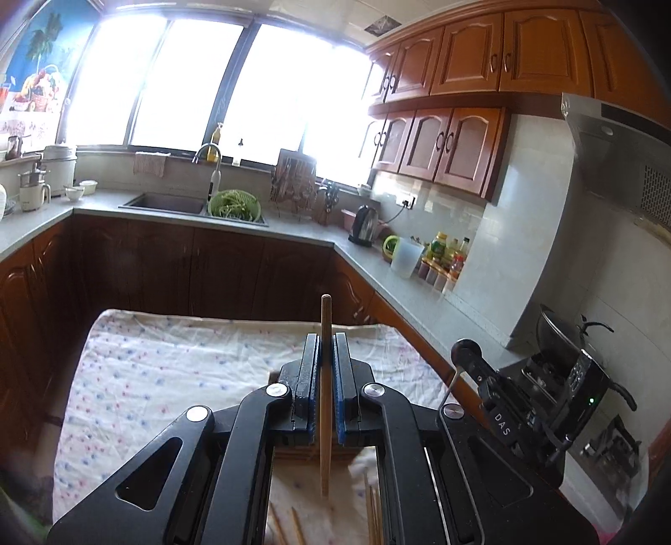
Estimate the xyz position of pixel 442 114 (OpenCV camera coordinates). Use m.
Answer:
(0.608, -0.815, 1.022)

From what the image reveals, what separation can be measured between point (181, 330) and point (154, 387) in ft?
0.53

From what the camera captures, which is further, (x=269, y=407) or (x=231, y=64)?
(x=231, y=64)

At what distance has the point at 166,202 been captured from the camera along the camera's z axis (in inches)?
51.38

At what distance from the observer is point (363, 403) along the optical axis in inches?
2.96

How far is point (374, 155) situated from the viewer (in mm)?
1567

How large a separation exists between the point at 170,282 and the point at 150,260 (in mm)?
158

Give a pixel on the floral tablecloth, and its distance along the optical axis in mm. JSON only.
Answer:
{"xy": [168, 369], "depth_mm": 395}

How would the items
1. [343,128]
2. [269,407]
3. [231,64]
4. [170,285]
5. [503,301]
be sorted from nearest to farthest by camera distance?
1. [269,407]
2. [503,301]
3. [170,285]
4. [231,64]
5. [343,128]

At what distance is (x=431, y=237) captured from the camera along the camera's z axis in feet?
4.73

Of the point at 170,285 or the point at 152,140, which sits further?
the point at 152,140

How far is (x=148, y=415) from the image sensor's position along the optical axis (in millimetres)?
292

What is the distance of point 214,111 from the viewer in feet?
4.72

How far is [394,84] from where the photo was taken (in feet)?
3.93

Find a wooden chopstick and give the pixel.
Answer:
(325, 403)

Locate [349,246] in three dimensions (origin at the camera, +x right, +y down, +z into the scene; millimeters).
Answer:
(147, -156, 1388)

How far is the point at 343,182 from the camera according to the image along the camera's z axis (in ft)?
6.56

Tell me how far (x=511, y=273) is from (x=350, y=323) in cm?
71.4

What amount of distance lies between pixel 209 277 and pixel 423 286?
3.390ft
